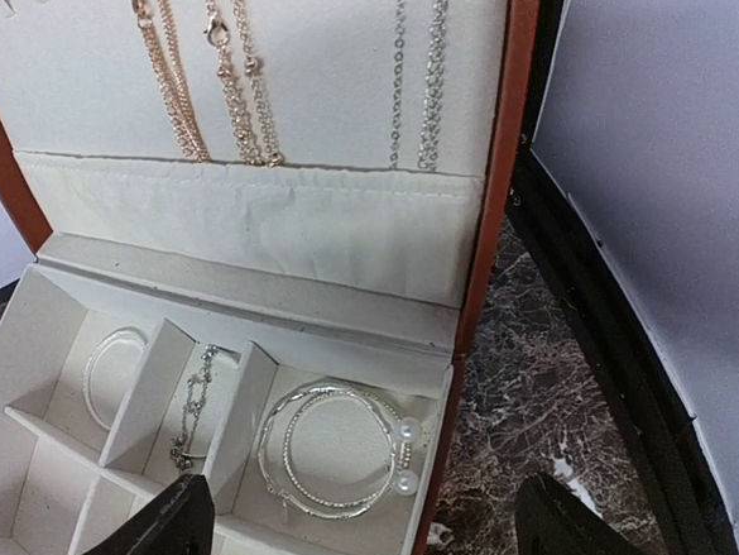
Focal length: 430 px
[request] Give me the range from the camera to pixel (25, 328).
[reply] Around 0.185 m.
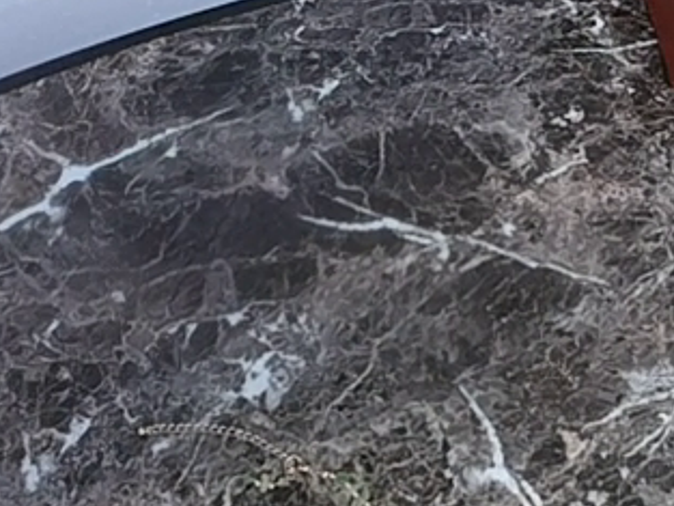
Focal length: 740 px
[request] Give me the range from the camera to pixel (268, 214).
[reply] Around 0.393 m.
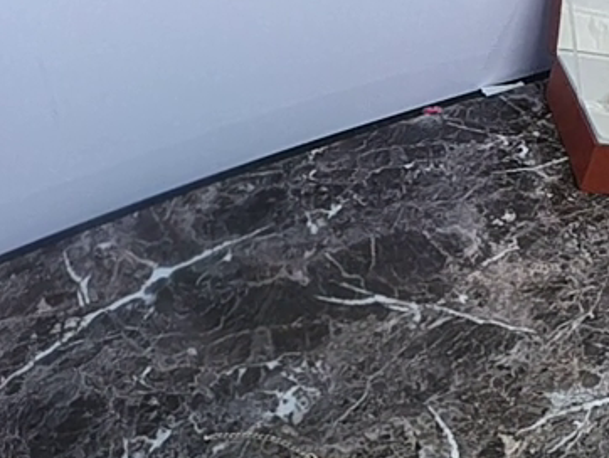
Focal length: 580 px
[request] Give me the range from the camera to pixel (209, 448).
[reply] Around 0.358 m.
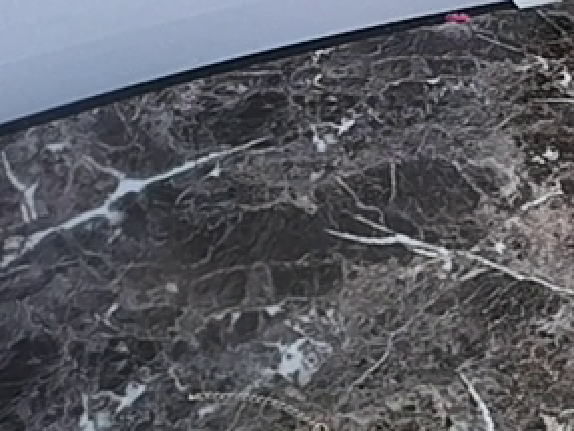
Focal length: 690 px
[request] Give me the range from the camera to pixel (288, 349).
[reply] Around 0.378 m.
